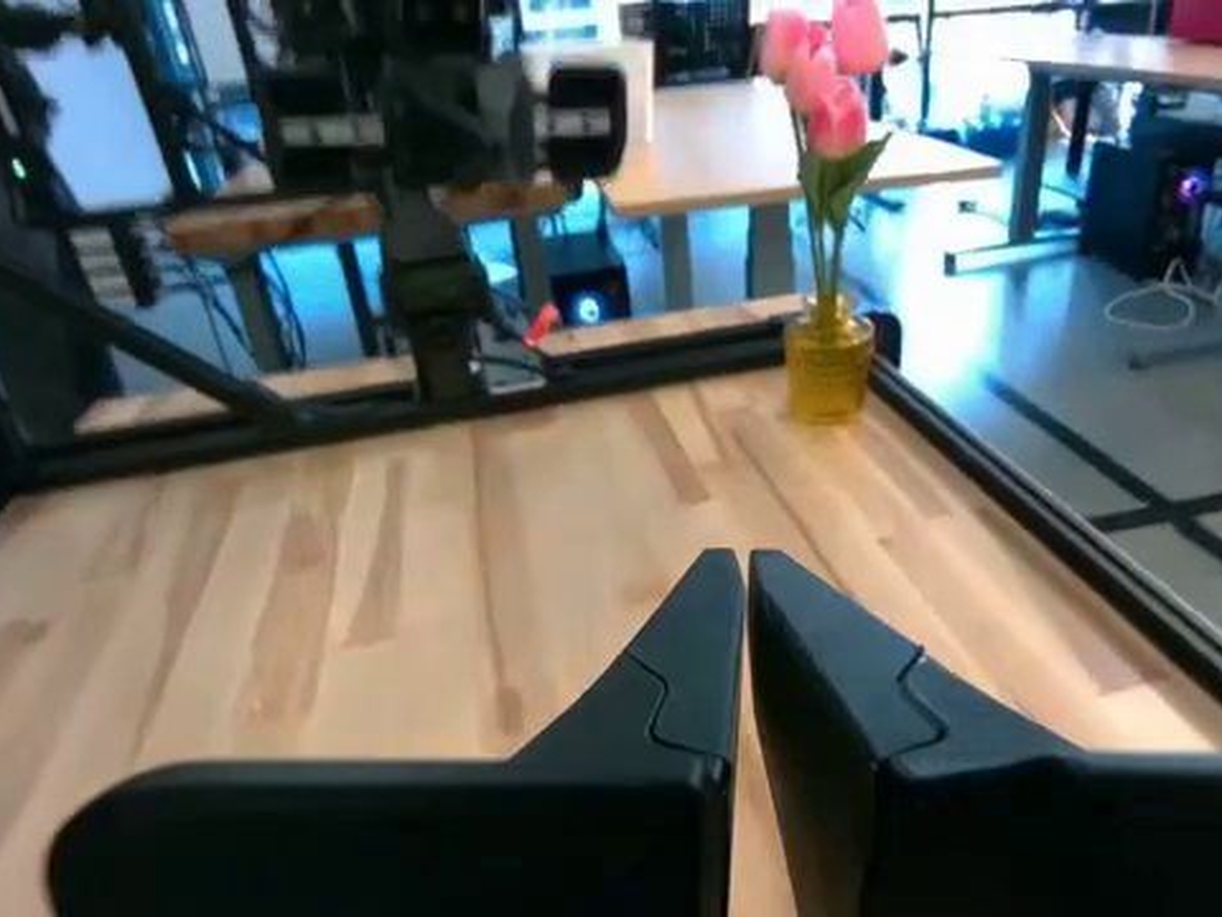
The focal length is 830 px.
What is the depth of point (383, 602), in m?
0.529
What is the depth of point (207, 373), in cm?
67.0
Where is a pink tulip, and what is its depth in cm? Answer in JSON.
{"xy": [841, 113], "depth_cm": 45.7}
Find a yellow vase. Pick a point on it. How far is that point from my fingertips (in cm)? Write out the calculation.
Where the fingertips would meet: at (760, 591), depth ~ 10.9 cm
Yellow vase: at (828, 332), depth ~ 67.4 cm
Forward = object depth - fingertip depth = 67.4 - 10.9 = 56.5 cm
Right of the fingertips ~ 11.0 cm
Down from the fingertips ~ -11.4 cm
Total distance = sqrt(forward**2 + right**2 + down**2) = sqrt(56.5**2 + 11.0**2 + (-11.4)**2) = 58.7 cm
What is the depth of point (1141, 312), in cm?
302.4
